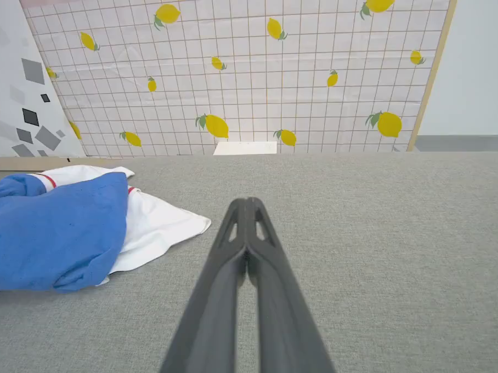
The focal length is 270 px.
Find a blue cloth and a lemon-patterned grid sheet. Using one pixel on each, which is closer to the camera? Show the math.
Blue cloth: at (37, 240), depth ≈ 24.8 cm
Lemon-patterned grid sheet: at (187, 74), depth ≈ 88.1 cm
Comparison: 24.8 < 88.1
Closer: blue cloth
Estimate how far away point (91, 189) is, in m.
0.312
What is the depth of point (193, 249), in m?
0.294
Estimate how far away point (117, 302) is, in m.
0.253
